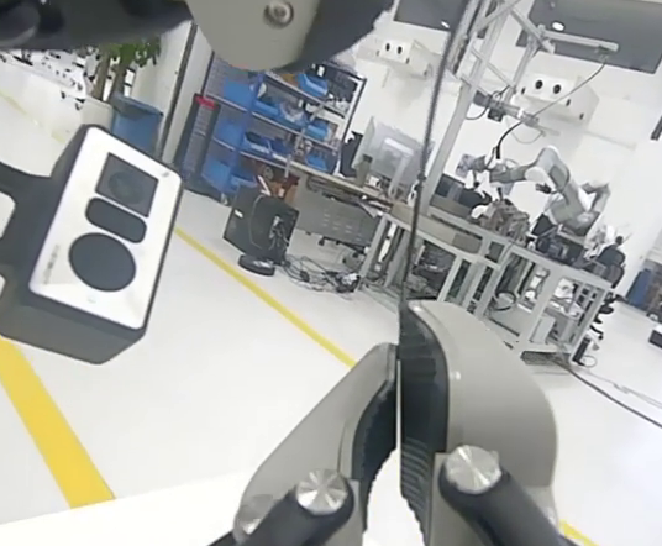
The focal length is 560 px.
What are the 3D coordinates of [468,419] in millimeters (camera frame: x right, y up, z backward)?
(25, -26, -92)

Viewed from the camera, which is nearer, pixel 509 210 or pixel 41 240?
pixel 41 240

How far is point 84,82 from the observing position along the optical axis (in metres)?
5.643

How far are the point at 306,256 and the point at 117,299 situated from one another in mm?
4102

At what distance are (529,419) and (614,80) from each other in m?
7.393

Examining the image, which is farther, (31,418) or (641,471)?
(641,471)

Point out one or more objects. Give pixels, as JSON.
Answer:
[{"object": "thin black plastic zip tie", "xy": [435, 96]}]

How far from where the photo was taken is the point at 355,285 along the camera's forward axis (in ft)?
13.664

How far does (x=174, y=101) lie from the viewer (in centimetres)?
510.2

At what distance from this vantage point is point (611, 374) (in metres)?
4.429

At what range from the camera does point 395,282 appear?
4.482 meters

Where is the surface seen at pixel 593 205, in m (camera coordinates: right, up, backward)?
(1.965, 0.479, -3.942)

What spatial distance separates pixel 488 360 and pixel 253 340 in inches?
100.93

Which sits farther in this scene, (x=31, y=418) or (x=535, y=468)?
(x=31, y=418)

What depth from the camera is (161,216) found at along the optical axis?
18.8cm

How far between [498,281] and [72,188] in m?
4.059

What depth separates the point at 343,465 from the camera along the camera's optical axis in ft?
0.299

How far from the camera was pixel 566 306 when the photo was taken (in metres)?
4.095
